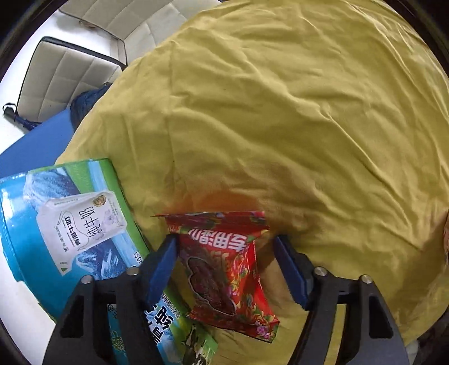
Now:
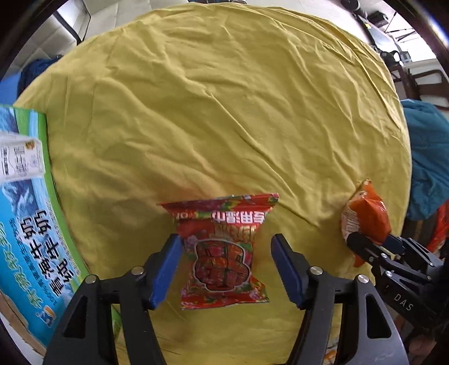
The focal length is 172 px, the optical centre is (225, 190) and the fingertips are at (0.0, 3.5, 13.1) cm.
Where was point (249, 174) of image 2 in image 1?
[373, 208]
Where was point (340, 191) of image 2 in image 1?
[444, 208]
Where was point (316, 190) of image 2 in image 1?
[427, 213]
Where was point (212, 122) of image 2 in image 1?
[334, 152]
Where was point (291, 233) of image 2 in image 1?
[399, 263]
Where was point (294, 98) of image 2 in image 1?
[404, 106]
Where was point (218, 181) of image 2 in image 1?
[342, 220]
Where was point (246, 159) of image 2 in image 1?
[371, 193]
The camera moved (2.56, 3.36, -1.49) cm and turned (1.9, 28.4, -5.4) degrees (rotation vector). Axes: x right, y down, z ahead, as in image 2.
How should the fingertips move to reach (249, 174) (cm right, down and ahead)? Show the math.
Match in image 1: (373, 208)
Lens distortion: too large to triangulate
Estimated depth ≈ 12.8 cm
Right of the camera = (x − centre x) × depth ÷ focal length = (249 − 225) × 12.8 ÷ 172 = 1.8 cm
Down from the camera = (y − centre y) × depth ÷ focal length = (174 − 190) × 12.8 ÷ 172 = -1.2 cm
Offset = (right, down, depth) − fingertips = (1.8, -1.2, 12.8) − (0.0, 3.5, 13.1) = (1.8, -4.7, -0.3) cm
Between the fingers? no
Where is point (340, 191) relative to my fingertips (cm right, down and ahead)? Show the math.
Match in image 1: (444, 208)
Lens distortion: too large to triangulate
Estimated depth ≈ 14.6 cm
Right of the camera ≈ 11.7 cm
Down from the camera ≈ 0.1 cm
Offset = (right, down, depth) − fingertips = (11.7, 0.1, 14.6) − (0.0, 3.5, 13.1) = (11.7, -3.4, 1.5) cm
Between the fingers? no
